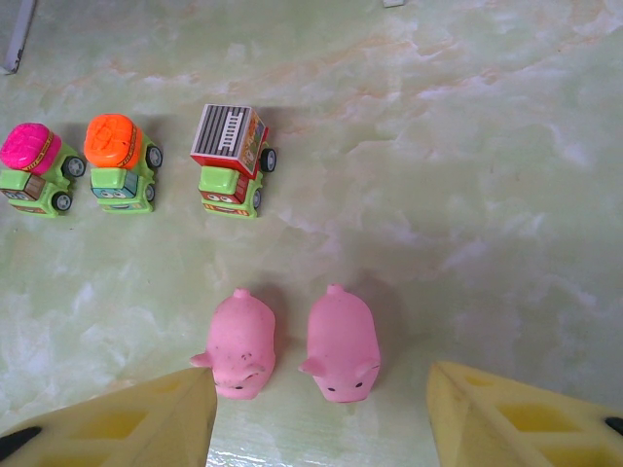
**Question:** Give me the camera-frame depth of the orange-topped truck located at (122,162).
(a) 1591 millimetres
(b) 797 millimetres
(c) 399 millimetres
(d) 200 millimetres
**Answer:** (d) 200 millimetres

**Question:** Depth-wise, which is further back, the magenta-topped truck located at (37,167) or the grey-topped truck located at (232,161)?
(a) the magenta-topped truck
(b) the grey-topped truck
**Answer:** (a) the magenta-topped truck

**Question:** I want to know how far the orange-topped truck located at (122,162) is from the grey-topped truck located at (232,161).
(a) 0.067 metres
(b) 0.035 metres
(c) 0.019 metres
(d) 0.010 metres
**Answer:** (a) 0.067 metres

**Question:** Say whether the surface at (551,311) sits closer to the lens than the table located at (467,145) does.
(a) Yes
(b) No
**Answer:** (a) Yes

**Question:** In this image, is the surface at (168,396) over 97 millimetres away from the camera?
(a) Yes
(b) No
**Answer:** (b) No

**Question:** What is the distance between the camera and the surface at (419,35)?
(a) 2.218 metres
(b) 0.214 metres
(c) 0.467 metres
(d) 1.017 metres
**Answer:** (b) 0.214 metres

